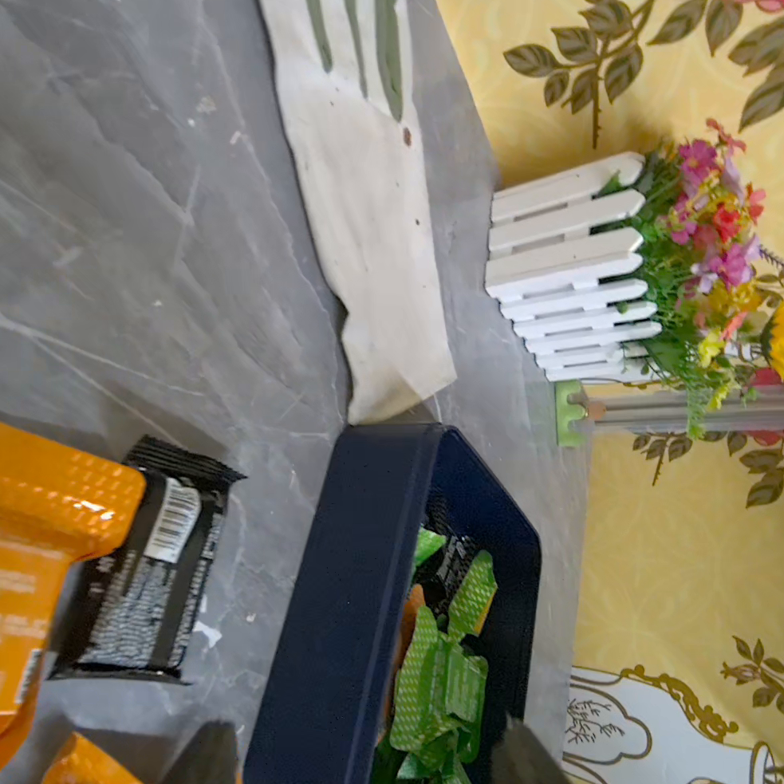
(1) The navy storage box at (328, 680) vs. the black packet at (126, 624): which is farther from the gripper fingertips? Return JSON.
Solution: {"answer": "navy storage box"}
(2) Is the claw hovering to the left of the orange packet at (20, 504)? Return JSON.
Solution: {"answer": false}
(3) Up or down in the image: which way must the orange packet at (20, 504) move to reach the black packet at (126, 624)? Return JSON.
Solution: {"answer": "down"}
(4) The orange packet at (20, 504) is fixed in place. Closer to the camera or farther from it: which way does the navy storage box at (328, 680) have to go to reach it? Return JSON.
Solution: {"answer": "closer"}
